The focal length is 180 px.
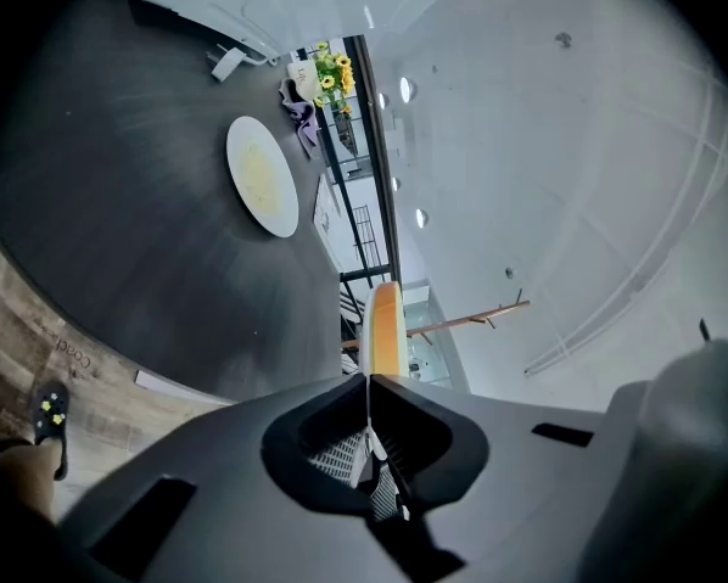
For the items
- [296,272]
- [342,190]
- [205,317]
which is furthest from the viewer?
[342,190]

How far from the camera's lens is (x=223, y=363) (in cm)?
10.2

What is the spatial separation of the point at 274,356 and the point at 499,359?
4282 mm

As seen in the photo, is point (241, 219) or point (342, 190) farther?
point (342, 190)

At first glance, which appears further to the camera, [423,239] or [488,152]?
[423,239]

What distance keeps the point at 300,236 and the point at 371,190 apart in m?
6.507

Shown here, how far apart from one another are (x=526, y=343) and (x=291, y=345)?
4.253m

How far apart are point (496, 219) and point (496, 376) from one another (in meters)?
3.069

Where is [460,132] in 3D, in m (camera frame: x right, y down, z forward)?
(1.908, -3.142, 2.678)

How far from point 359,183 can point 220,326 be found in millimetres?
6699

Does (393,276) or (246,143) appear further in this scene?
(393,276)

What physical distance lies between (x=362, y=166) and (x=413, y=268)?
153.76 inches

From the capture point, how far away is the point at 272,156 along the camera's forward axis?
0.647ft

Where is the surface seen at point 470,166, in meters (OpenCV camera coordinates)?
(2.102, -2.471, 2.902)

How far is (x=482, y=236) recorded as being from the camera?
3.303 metres

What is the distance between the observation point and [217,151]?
4.33 inches

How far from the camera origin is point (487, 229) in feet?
10.280

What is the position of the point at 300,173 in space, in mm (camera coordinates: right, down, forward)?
(-131, -241, 327)

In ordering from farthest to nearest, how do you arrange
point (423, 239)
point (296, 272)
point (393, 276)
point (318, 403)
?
point (423, 239) > point (393, 276) > point (296, 272) > point (318, 403)

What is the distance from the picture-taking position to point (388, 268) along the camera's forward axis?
49.68 inches

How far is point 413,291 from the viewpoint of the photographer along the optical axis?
5133 millimetres

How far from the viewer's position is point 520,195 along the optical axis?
2.203 metres

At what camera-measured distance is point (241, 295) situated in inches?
5.31
